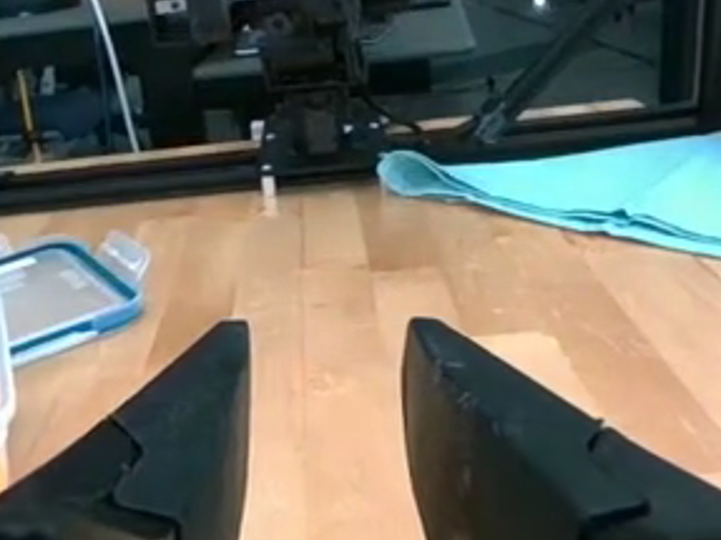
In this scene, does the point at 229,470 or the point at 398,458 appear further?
the point at 398,458

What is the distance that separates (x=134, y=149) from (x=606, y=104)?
595mm

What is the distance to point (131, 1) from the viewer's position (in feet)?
3.604

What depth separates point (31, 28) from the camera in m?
1.024

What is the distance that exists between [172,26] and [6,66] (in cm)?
59.6

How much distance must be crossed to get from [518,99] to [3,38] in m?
0.699

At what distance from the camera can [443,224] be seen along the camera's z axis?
0.637 metres

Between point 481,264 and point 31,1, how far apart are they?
840 mm

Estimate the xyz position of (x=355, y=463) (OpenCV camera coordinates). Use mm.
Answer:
(-4, 88, 382)

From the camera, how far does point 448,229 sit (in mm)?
626

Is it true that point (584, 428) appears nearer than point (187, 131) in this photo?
Yes

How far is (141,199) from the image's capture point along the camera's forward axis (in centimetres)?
74.9

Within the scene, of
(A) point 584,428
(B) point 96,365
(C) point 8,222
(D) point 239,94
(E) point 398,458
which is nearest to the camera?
(A) point 584,428

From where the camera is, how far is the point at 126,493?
6.1 centimetres

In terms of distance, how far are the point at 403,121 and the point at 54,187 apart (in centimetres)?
34.9

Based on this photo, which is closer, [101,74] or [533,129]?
[533,129]

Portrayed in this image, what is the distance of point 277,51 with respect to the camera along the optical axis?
70.4 centimetres

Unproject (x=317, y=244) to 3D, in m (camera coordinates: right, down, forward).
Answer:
(-0.034, -0.020, 0.619)

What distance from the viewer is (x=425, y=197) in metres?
0.696

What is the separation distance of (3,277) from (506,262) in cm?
36.6

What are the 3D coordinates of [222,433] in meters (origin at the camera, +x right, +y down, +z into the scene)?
(-0.013, 0.015, 0.077)

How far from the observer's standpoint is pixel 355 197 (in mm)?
713

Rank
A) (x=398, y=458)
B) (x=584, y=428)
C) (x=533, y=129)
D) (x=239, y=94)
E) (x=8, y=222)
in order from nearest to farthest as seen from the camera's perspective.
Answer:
(x=584, y=428) < (x=398, y=458) < (x=8, y=222) < (x=533, y=129) < (x=239, y=94)
